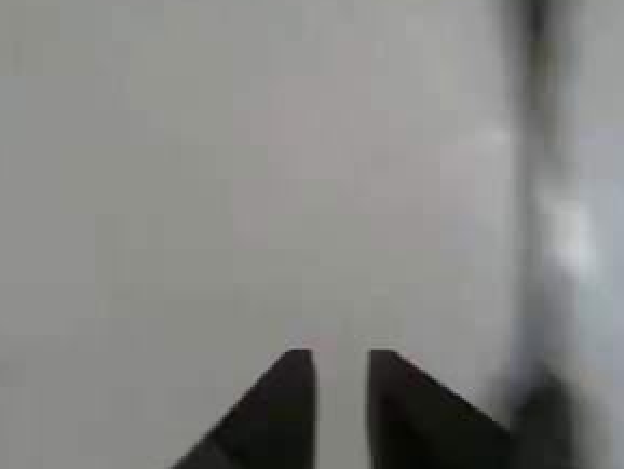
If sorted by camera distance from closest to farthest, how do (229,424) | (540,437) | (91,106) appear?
(229,424) → (540,437) → (91,106)

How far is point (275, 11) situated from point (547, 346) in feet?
0.425

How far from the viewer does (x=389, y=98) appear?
0.699 ft

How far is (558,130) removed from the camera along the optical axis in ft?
0.668

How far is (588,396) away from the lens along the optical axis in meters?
0.191

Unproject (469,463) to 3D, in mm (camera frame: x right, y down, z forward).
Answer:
(15, 23, 69)

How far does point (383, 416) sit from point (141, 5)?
184 mm

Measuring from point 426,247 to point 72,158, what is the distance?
11.8 centimetres

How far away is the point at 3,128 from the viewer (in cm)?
23.4

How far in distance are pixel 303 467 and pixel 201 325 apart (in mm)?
144

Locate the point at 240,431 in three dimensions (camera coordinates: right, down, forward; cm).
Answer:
(-0.8, 2.1, 7.5)

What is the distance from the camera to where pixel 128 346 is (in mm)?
216

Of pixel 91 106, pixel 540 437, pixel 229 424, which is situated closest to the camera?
pixel 229 424

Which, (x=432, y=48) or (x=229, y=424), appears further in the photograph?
(x=432, y=48)

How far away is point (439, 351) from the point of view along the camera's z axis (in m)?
0.200

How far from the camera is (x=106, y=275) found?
22.0 cm

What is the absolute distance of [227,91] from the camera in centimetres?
22.2

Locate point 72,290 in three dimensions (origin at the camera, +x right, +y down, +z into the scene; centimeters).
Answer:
(-7.7, 1.8, 22.2)

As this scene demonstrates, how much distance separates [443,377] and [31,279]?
13.4cm

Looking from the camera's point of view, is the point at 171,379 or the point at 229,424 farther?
the point at 171,379

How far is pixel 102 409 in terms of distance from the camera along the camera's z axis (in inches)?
8.43

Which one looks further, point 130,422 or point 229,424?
point 130,422
